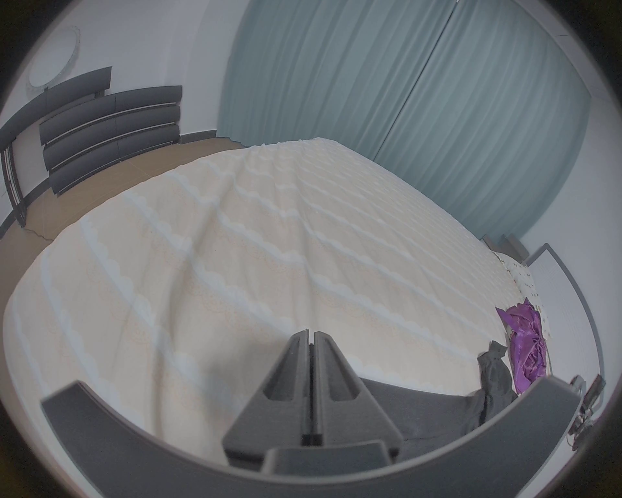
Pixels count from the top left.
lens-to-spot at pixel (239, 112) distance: 135.1 cm.
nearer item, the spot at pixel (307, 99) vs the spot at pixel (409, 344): The spot at pixel (409, 344).
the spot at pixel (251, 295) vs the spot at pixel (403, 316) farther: The spot at pixel (403, 316).
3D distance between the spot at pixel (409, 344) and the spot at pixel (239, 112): 209.9 cm.
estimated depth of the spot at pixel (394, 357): 15.7 cm.
